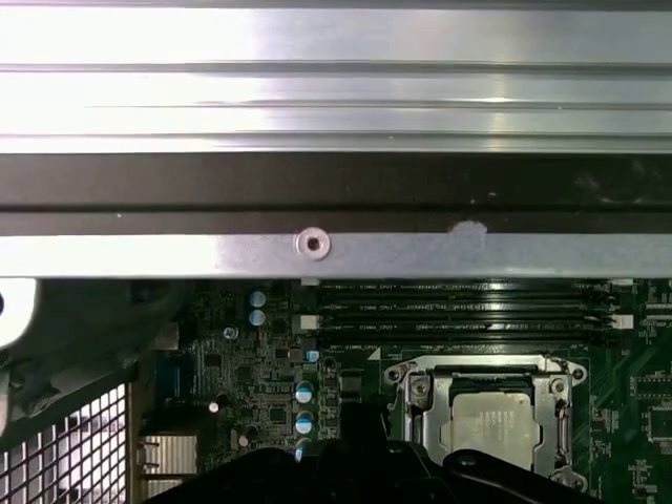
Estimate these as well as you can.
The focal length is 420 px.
Using depth, how far is point 573,338 from point 445,395, in mm? Number only.
=> 73
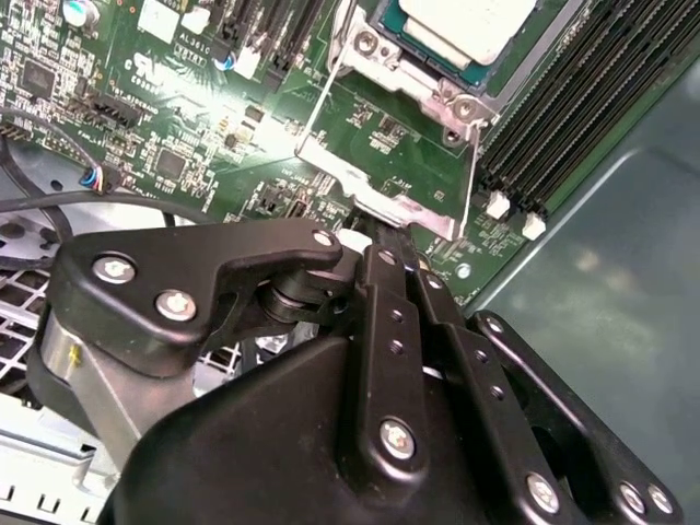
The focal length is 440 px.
Using depth, how far is point 179,23 from point 597,296, in mm? Number only.
=> 192
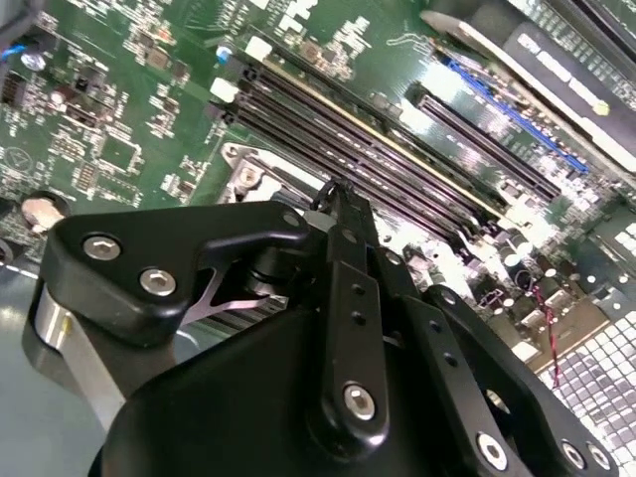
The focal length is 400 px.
Using depth, how far is point 238,183 from point 133,349, in mm? Number only.
=> 131
